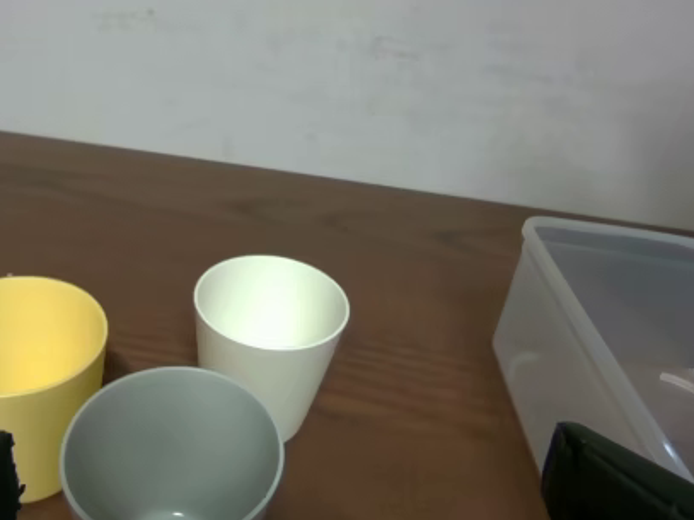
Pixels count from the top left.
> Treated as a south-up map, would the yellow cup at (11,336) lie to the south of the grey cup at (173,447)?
yes
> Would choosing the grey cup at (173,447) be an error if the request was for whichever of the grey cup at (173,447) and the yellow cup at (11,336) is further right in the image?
no
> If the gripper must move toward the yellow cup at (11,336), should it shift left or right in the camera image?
left
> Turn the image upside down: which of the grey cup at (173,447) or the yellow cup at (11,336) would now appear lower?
the yellow cup
